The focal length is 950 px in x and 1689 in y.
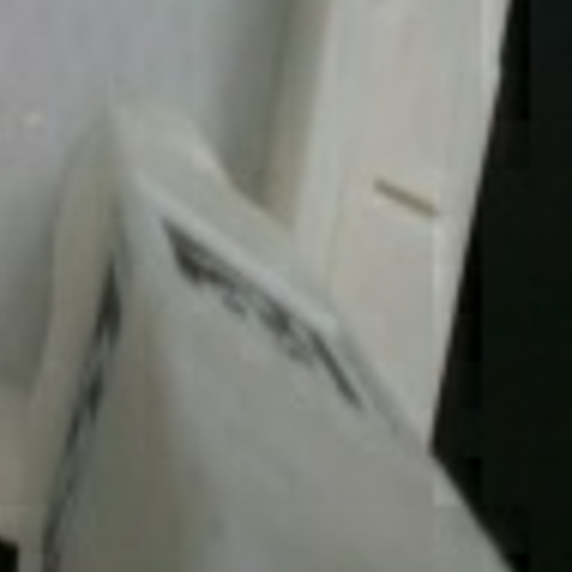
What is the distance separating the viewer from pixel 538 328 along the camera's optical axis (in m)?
0.20

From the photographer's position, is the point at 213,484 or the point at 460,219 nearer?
the point at 213,484

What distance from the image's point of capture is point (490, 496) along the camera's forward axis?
197 mm

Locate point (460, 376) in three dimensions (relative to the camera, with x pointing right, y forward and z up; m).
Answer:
(0.033, 0.192, -0.010)

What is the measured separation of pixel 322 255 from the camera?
0.506ft

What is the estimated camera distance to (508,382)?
0.640 feet

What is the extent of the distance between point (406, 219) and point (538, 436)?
0.06m

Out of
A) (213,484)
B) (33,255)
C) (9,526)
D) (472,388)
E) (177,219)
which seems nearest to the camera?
(213,484)

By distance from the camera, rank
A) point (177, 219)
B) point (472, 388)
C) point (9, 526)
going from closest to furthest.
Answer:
1. point (177, 219)
2. point (9, 526)
3. point (472, 388)

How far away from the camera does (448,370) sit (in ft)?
0.63

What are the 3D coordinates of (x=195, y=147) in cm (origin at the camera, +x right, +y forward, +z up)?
(-1.6, 16.4, 1.3)

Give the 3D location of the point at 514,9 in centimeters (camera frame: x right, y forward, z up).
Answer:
(4.3, 18.5, 3.0)

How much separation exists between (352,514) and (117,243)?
0.122ft

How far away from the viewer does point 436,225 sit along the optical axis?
0.517 feet

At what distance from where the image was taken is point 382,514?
7.2 centimetres

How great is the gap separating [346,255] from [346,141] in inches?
0.41

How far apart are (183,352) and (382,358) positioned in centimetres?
9.2

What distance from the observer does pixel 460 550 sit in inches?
3.13

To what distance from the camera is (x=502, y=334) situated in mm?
193

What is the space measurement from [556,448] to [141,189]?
0.396 ft

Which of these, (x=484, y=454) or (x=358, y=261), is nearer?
(x=358, y=261)

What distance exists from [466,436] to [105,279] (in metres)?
0.11

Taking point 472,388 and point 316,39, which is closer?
point 316,39
